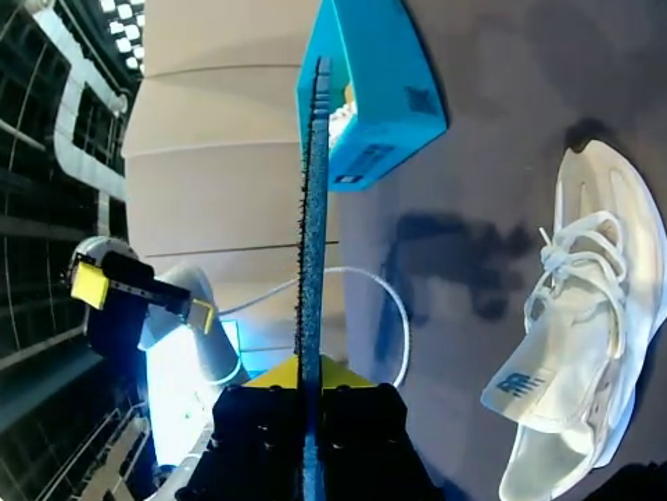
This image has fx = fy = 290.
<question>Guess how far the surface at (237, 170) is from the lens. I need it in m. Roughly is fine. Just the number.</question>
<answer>1.7</answer>
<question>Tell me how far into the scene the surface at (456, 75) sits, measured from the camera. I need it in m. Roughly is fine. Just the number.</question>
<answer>0.3</answer>
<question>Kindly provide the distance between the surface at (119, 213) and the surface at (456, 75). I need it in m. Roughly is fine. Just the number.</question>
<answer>7.1</answer>
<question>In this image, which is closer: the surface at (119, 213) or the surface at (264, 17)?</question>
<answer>surface at (264, 17)</answer>
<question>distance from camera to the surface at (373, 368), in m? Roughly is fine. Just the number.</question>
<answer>0.7</answer>
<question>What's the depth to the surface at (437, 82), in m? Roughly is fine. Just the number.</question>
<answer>0.4</answer>
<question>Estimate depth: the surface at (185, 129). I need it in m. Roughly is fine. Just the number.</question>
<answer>1.6</answer>
